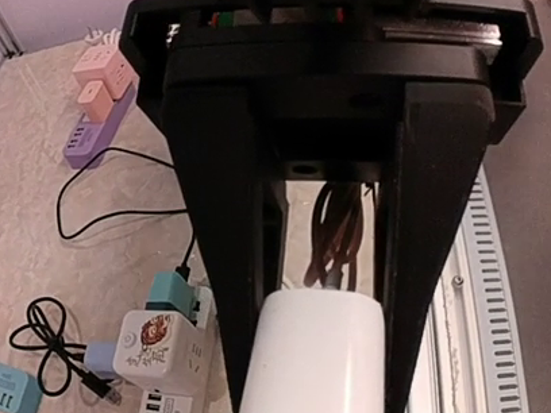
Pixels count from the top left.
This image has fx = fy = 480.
does the surface at x=99, y=320 sit closer to the lens than the surface at x=39, y=77 does
(yes/no) -> yes
does the surface at x=490, y=203 sit closer to the lens than the surface at x=268, y=151 does
(yes/no) -> no
does the surface at x=84, y=135 sit closer to the lens than the surface at x=389, y=104 does
(yes/no) -> no
Can you tell how far the surface at x=454, y=60 is from the camera? (in cm) Round it. Number only. -> 9
